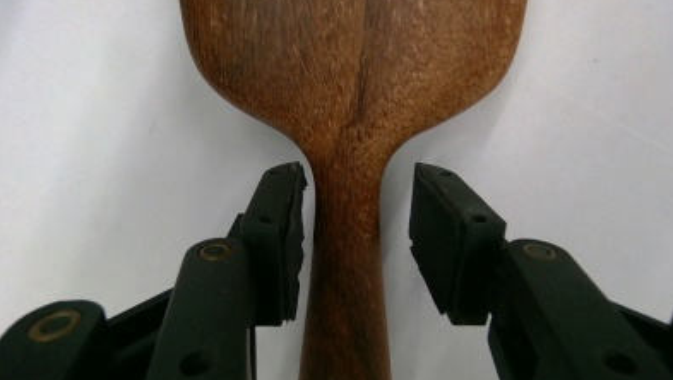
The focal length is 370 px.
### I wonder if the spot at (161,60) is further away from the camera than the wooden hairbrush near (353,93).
Yes.

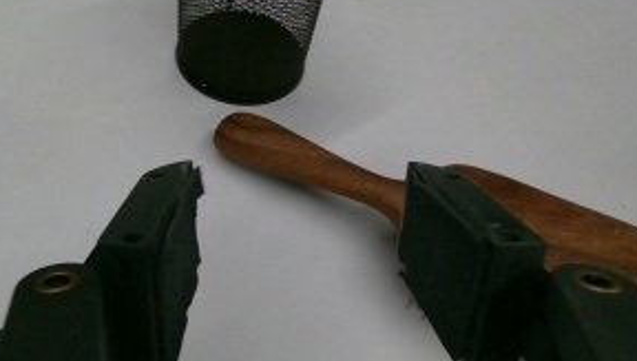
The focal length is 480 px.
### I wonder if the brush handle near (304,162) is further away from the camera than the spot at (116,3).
No.

